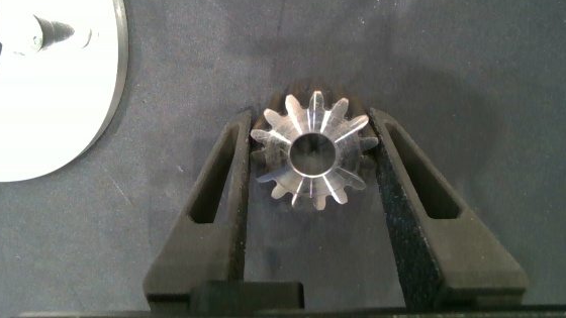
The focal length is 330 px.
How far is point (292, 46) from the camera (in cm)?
12.0
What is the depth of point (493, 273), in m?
0.064
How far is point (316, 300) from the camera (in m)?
0.161
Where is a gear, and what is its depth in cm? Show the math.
Pixel: (327, 135)
Edges: (265, 158), (371, 142)
Span in pixels = sqrt((371 - 265)**2 + (158 - 142)**2) = 107 px
True span ~ 3.5 cm
Distance from the camera = focal length * true span / span in pixels = 330 * 3.5 / 107 = 10.8 cm
